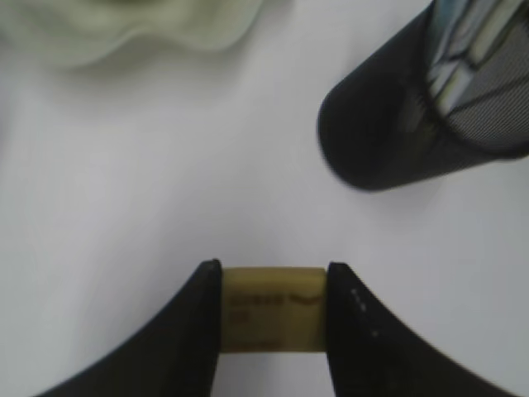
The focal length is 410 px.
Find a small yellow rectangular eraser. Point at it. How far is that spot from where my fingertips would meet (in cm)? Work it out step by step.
Where the fingertips would meet: pixel (272, 292), depth ≈ 12.0 cm
Small yellow rectangular eraser: pixel (273, 305), depth ≈ 10.1 cm
Forward = object depth - fingertip depth = 10.1 - 12.0 = -1.9 cm
Right of the fingertips ≈ 0.0 cm
Down from the fingertips ≈ -0.2 cm
Distance = sqrt(forward^2 + right^2 + down^2) = sqrt((-1.9)^2 + 0.0^2 + (-0.2)^2) = 1.9 cm
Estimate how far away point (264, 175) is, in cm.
22.9
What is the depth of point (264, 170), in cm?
22.9
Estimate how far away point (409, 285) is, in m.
0.248
